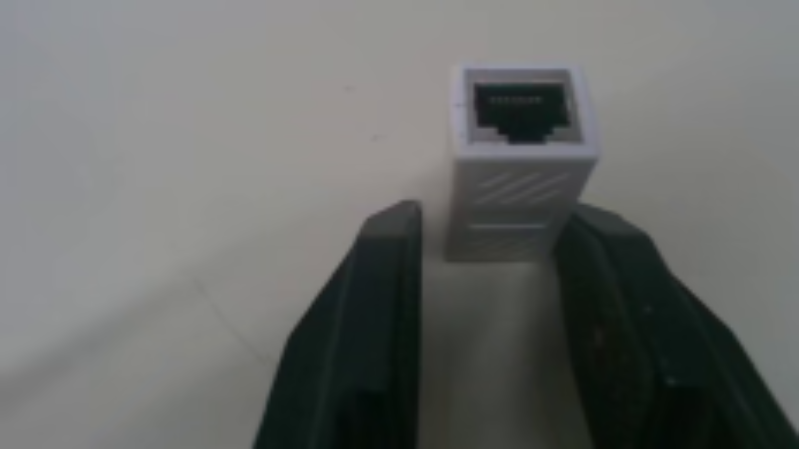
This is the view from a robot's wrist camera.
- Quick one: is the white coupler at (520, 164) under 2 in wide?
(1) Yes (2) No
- 1
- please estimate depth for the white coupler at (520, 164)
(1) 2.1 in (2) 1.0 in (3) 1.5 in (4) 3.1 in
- 4
